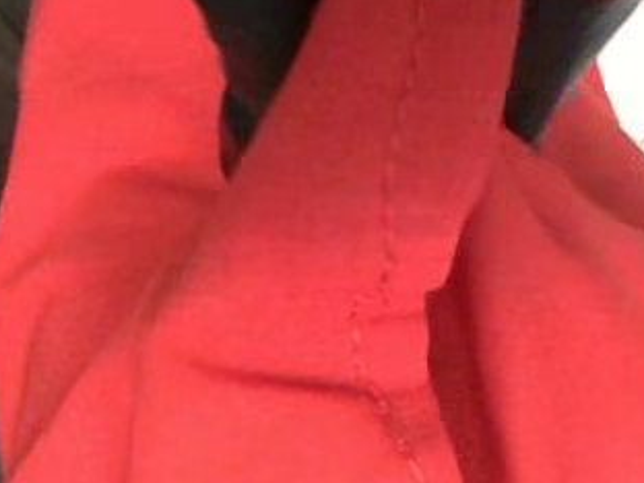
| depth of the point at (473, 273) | 0.07 m |
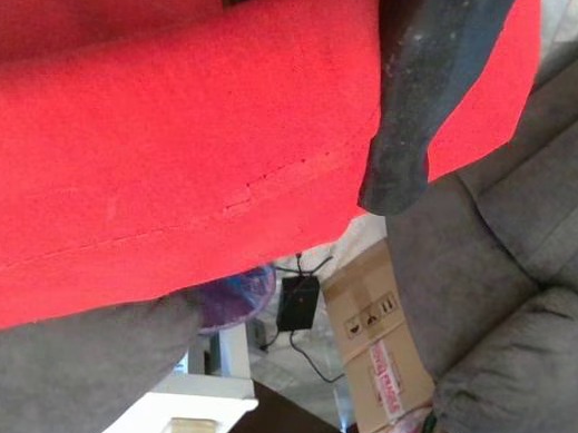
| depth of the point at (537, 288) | 0.67 m |
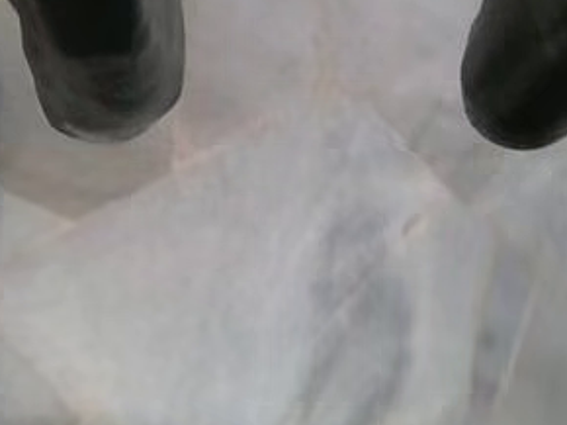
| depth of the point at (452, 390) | 0.65 m |
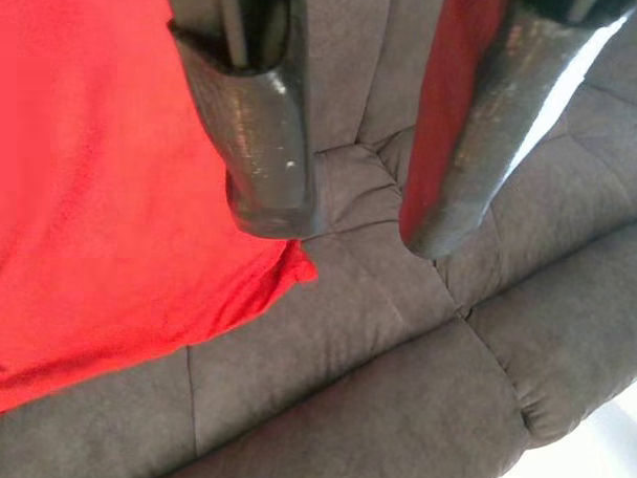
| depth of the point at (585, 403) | 0.59 m |
